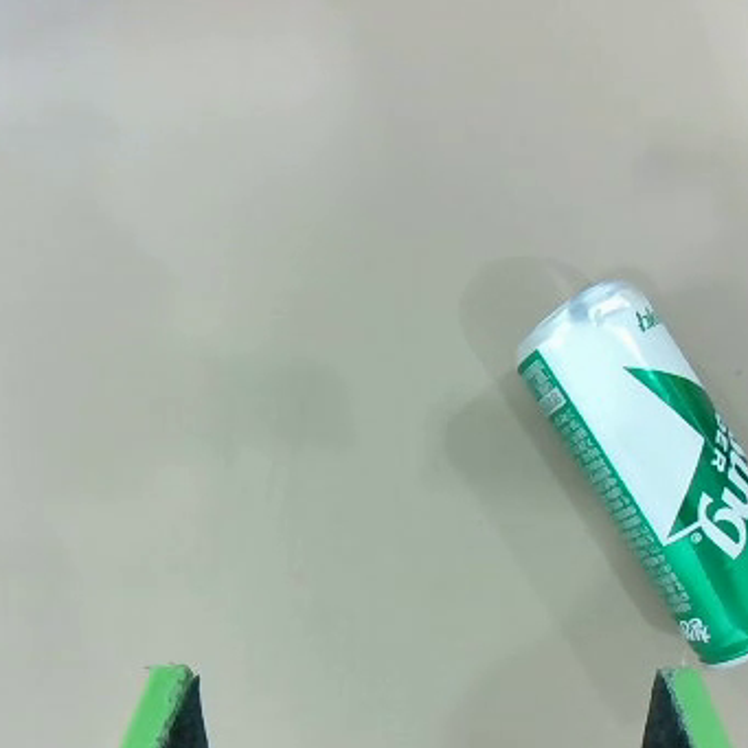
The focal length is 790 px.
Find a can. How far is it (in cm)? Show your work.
Location: (608, 374)
Edge pixels: (610, 511), (733, 435)
Span in pixels = sqrt((733 - 610)^2 + (511 - 435)^2) = 145 px
Real span ≈ 4.9 cm
Depth = focal length * real span / span in pixels = 790 * 4.9 / 145 = 26.7 cm
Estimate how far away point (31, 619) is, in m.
0.31
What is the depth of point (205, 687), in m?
0.30
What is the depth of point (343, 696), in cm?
30.1
